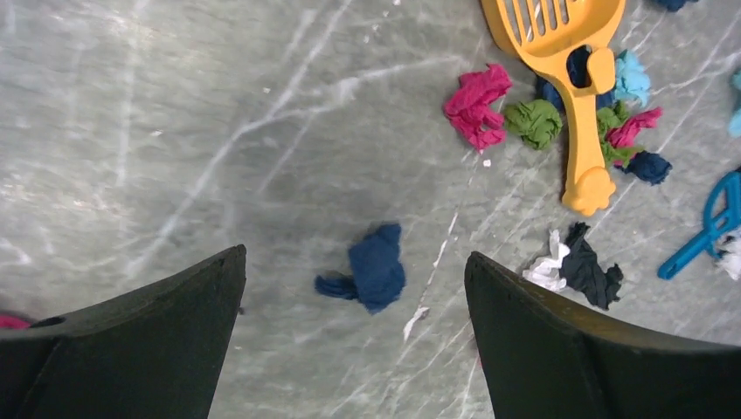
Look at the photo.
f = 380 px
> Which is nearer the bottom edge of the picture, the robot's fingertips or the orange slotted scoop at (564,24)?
the robot's fingertips
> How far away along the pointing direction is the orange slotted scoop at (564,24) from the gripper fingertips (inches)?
7.8
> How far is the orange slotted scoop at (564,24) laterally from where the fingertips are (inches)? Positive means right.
+5.8
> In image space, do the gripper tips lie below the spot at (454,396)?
no
